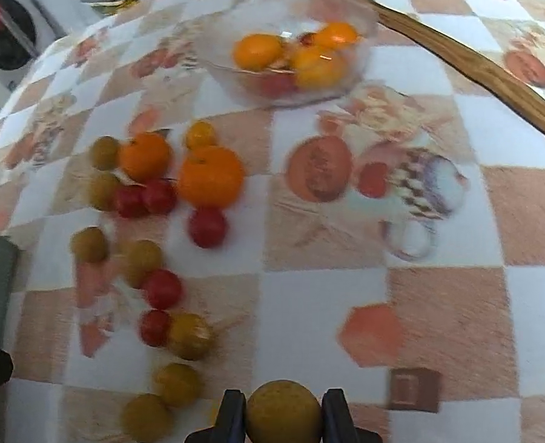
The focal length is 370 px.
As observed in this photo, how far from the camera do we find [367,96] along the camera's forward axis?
0.248 meters

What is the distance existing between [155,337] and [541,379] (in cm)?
19.4

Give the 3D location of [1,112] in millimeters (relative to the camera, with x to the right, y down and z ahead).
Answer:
(-395, -190, 433)

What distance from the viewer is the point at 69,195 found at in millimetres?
279

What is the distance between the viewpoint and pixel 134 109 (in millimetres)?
314

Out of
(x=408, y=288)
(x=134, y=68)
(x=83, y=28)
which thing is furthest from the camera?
(x=83, y=28)

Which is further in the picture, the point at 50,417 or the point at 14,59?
the point at 14,59

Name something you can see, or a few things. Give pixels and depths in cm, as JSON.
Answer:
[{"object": "long wooden stick", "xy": [533, 101], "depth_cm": 20.3}, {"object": "round yellow-green fruit", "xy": [283, 428], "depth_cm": 9.3}]

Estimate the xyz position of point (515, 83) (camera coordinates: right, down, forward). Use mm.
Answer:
(169, -110, 214)

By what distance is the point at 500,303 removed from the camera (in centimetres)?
15.5

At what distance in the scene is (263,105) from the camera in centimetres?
26.4

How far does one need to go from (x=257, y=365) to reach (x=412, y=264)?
0.302 feet

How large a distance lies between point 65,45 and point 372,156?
537 millimetres

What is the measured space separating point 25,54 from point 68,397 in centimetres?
213.1

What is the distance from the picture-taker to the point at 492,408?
131 millimetres

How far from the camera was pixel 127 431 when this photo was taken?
0.497 feet

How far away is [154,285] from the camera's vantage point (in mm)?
188

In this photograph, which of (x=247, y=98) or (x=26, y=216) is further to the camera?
(x=26, y=216)
